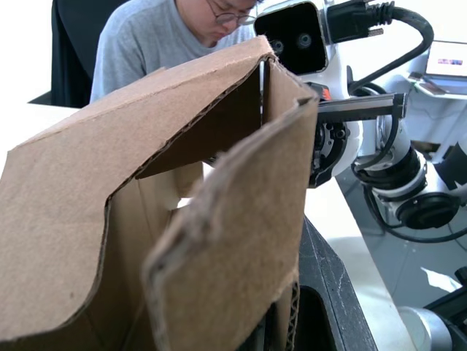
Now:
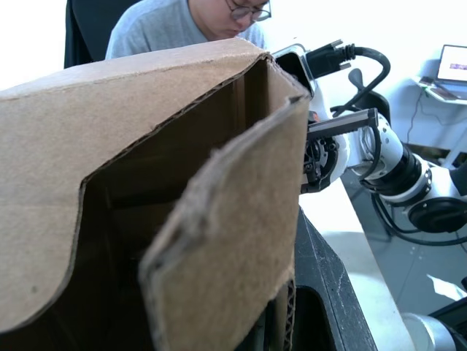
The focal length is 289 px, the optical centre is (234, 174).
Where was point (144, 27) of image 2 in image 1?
[133, 28]
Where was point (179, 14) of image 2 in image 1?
[167, 15]
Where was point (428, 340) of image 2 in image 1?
[424, 332]
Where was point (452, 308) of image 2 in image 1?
[446, 299]
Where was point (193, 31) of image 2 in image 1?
[183, 30]
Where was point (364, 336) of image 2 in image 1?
on the gripper
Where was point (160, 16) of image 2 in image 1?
[148, 17]
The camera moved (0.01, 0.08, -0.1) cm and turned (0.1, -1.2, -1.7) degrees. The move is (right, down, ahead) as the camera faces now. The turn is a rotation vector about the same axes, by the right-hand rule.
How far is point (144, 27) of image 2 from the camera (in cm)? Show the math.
In image 1: (133, 28)
Lens distortion: small
Corrected for the turn = (133, 28) rotated by (-0.1, 1.2, 1.7) degrees = (144, 27)
Parallax in x = 144 - 144 = 0 px, too small to triangulate
Estimated depth ≈ 73.9 cm
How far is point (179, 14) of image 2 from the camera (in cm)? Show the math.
In image 1: (167, 15)
Lens distortion: small
Corrected for the turn = (167, 15) rotated by (-0.1, 1.2, 1.7) degrees = (178, 15)
Parallax in x = 178 - 179 = -1 px, too small to triangulate
Estimated depth ≈ 72.6 cm
